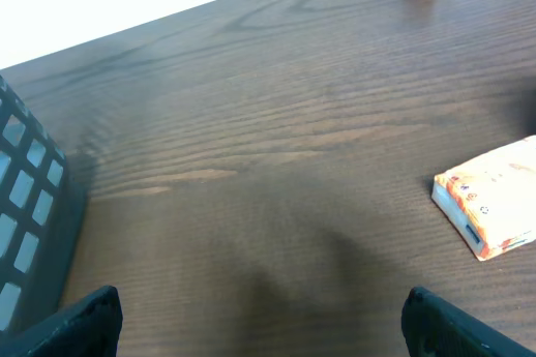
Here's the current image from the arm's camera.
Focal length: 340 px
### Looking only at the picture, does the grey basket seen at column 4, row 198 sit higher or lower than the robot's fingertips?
higher

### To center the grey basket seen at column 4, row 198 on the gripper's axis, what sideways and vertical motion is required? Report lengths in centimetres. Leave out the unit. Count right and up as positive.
(-16.0, -2.7)

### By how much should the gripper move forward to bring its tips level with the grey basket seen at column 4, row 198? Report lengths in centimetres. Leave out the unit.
11.4

